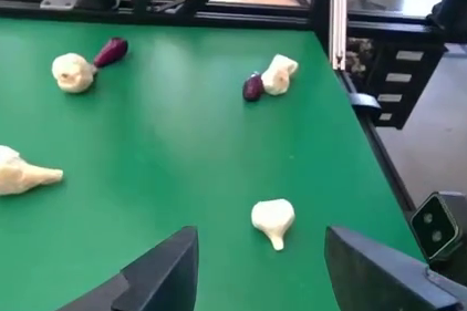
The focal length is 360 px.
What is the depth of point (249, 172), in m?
0.361
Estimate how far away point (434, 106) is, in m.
2.185
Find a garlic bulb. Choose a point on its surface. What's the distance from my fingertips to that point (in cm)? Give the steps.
Where the fingertips would meet: pixel (261, 248), depth ≈ 11.0 cm
Garlic bulb: pixel (2, 175), depth ≈ 29.8 cm
Forward = object depth - fingertip depth = 29.8 - 11.0 = 18.8 cm
Right of the fingertips ≈ -19.9 cm
Down from the fingertips ≈ -2.8 cm
Total distance = √(forward² + right² + down²) = √(18.8² + (-19.9)² + (-2.8)²) = 27.5 cm
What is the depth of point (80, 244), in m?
0.289
